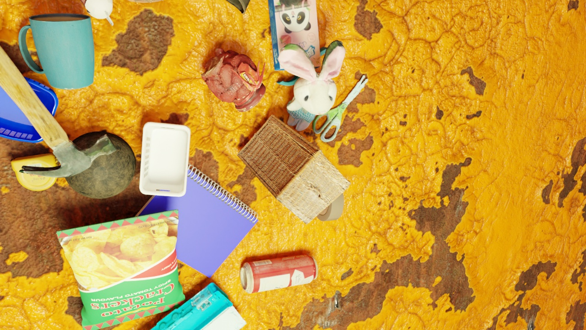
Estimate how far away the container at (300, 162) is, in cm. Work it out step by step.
Endpoints: (250, 139), (340, 215)
Real span: about 22.6 cm
Span in pixels = sqrt((340 - 250)^2 + (215 - 139)^2) = 118 px
Focal length: about 420 px
Distance = focal length * real span / span in pixels = 420 * 22.6 / 118 = 80.4 cm
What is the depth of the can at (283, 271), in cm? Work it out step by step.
Endpoints: (240, 279), (317, 267)
Real span: about 17.6 cm
Span in pixels = sqrt((317 - 240)^2 + (279 - 267)^2) = 78 px
Distance = focal length * real span / span in pixels = 420 * 17.6 / 78 = 94.8 cm
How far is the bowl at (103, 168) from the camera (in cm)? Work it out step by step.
Endpoints: (66, 177), (133, 177)
Real span: about 11.7 cm
Span in pixels = 133 - 66 = 67 px
Distance = focal length * real span / span in pixels = 420 * 11.7 / 67 = 73.3 cm
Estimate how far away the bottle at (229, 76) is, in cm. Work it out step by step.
Endpoints: (205, 66), (265, 91)
Real span: about 11.8 cm
Span in pixels = sqrt((265 - 205)^2 + (91 - 66)^2) = 65 px
Distance = focal length * real span / span in pixels = 420 * 11.8 / 65 = 76.2 cm
